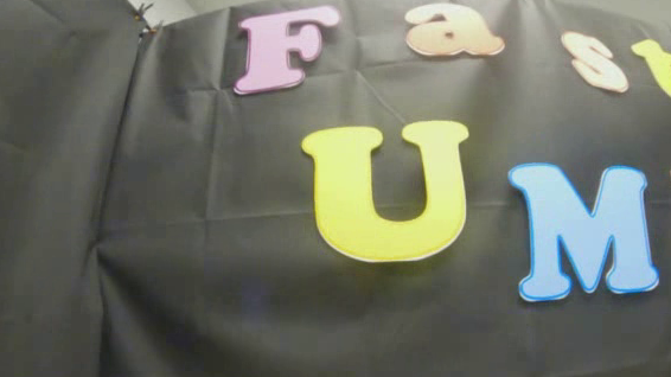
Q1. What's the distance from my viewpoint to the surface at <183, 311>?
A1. 714 millimetres

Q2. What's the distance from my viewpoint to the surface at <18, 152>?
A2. 569 millimetres

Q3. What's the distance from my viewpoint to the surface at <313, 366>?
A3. 649 millimetres

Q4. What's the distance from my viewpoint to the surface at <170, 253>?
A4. 768 millimetres

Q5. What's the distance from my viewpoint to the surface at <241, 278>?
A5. 727 millimetres

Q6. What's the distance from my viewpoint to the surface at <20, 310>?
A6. 470 millimetres

